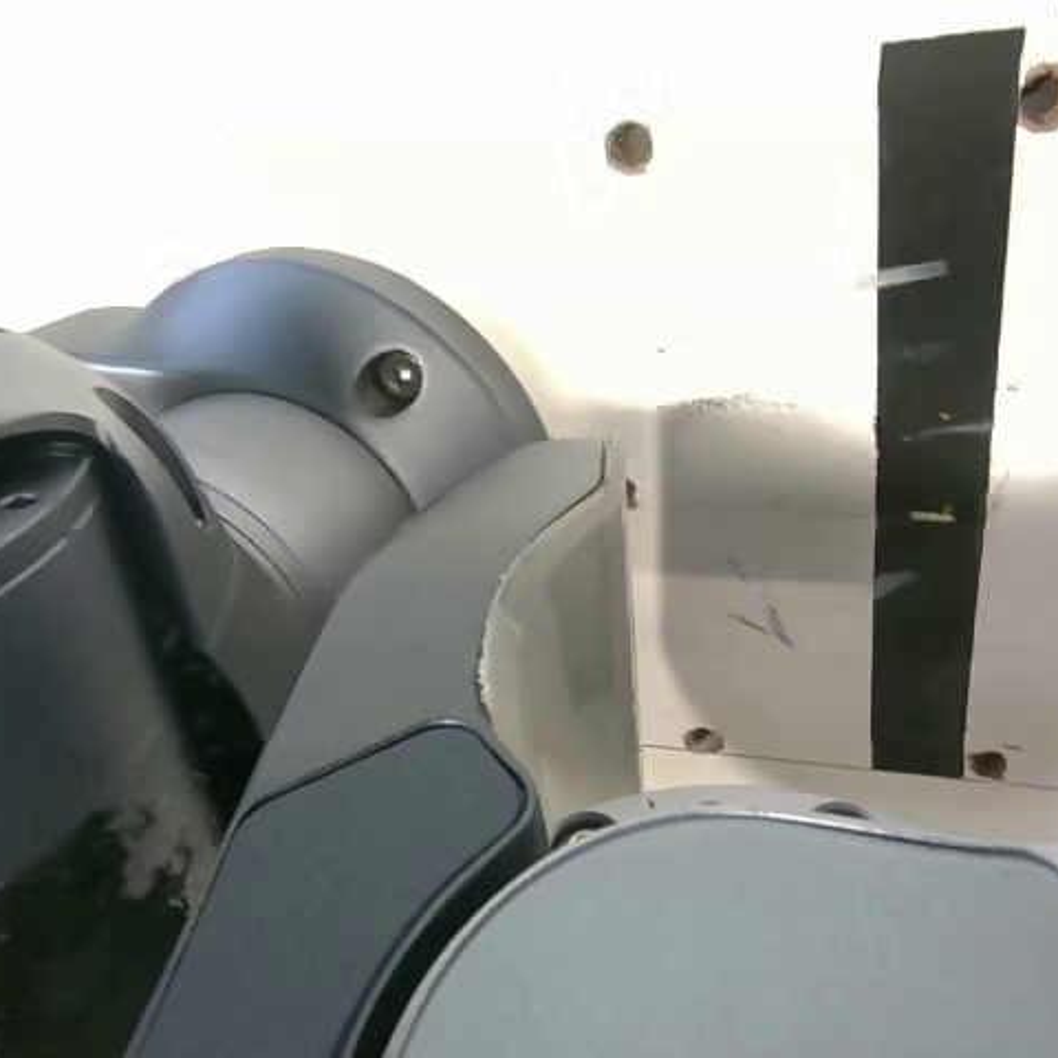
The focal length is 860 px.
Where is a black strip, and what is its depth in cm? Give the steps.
Position in the image: (942, 400)
Edges: (878, 395), (992, 404)
Span in the image = √((992 − 878)² + (404 − 395)²) = 114 px
Actual span ≈ 2.0 cm
Depth = focal length × actual span / span in the image = 860 × 2.0 / 114 = 15.1 cm
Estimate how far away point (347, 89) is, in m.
0.156
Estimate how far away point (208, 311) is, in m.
0.170
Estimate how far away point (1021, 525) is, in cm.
16.4
